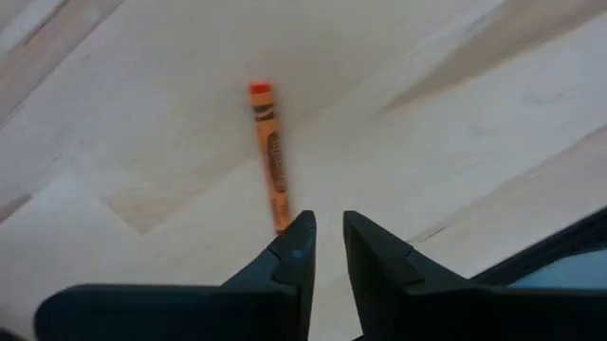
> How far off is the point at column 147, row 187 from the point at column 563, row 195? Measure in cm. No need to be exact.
22 centimeters
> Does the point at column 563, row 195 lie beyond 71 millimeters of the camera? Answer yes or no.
yes
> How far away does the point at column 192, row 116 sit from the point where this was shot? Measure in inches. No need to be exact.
5 inches
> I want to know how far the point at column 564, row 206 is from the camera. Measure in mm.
172 millimeters
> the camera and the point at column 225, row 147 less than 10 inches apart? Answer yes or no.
yes
